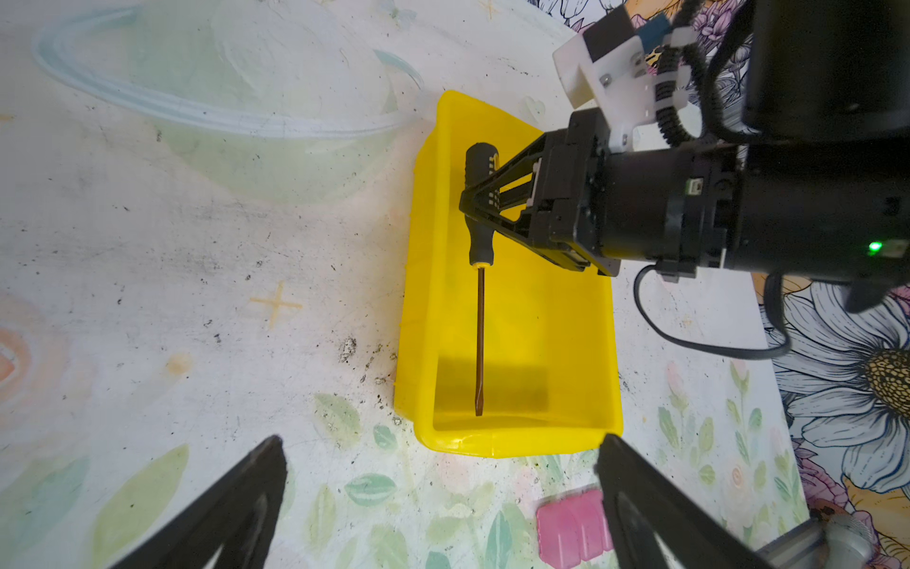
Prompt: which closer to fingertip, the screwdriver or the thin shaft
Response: the thin shaft

